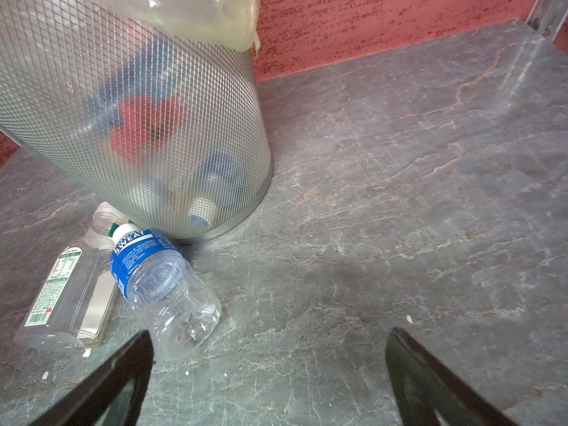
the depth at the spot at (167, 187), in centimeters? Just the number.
22.3

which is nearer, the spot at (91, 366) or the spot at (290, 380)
spot at (290, 380)

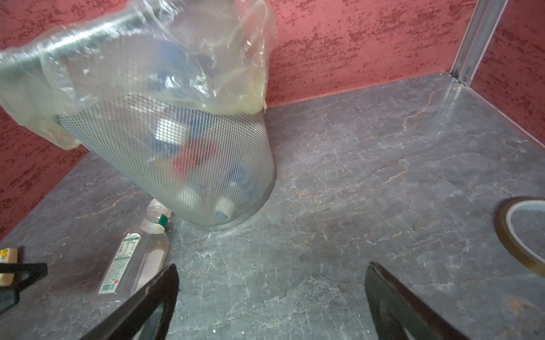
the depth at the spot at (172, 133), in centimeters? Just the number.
19.7

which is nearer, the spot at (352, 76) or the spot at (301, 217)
spot at (301, 217)

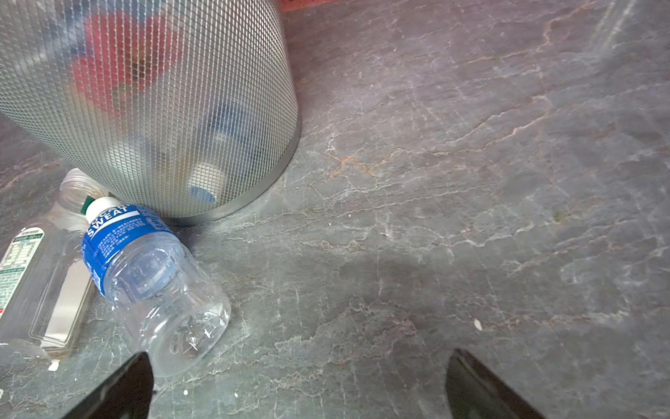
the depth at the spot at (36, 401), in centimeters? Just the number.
21.2

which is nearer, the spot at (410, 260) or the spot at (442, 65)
spot at (410, 260)

